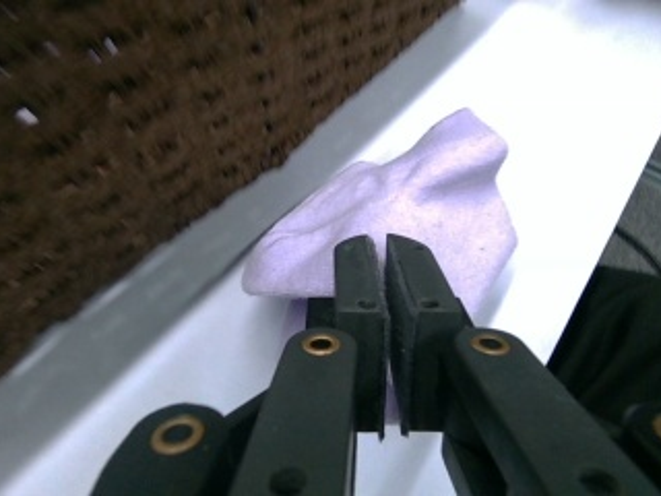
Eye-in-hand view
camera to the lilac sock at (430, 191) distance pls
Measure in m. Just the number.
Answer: 0.143
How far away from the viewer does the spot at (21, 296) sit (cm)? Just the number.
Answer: 12.9
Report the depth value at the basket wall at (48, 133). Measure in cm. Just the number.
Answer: 11.2
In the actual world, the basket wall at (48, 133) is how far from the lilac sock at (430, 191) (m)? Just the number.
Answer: 0.108
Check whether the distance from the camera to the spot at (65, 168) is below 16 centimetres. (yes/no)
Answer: yes
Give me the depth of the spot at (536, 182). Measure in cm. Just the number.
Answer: 20.3
